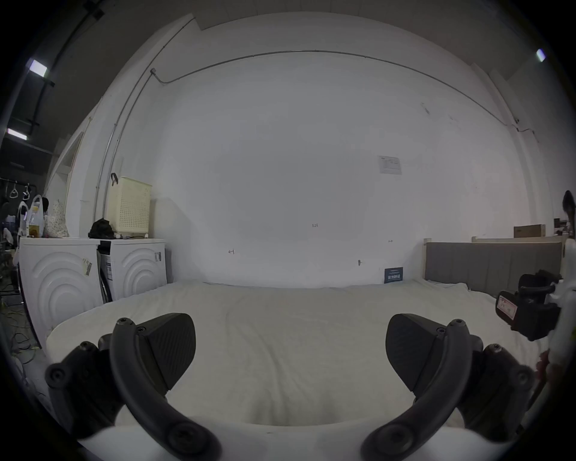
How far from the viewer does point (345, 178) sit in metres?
0.908

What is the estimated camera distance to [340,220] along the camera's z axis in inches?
35.86

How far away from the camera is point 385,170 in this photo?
0.900m

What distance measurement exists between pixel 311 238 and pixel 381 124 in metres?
0.919

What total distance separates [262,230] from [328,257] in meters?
0.390

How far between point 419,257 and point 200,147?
1626mm

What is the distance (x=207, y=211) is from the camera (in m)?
0.936

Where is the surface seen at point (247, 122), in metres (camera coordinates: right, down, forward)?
(-0.257, -0.692, 0.927)

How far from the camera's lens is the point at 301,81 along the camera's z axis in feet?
3.012

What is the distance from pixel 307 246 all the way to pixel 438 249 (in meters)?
0.837

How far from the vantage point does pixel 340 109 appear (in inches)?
35.81

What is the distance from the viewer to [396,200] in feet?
2.971

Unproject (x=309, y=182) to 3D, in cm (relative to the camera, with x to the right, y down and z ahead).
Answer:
(11.6, -26.7, 91.3)

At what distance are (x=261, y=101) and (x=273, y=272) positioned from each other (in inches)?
43.60

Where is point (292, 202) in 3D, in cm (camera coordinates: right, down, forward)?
(2.0, -15.8, 91.7)

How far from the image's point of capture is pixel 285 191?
918 millimetres

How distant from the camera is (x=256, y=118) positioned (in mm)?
926

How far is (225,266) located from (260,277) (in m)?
0.216
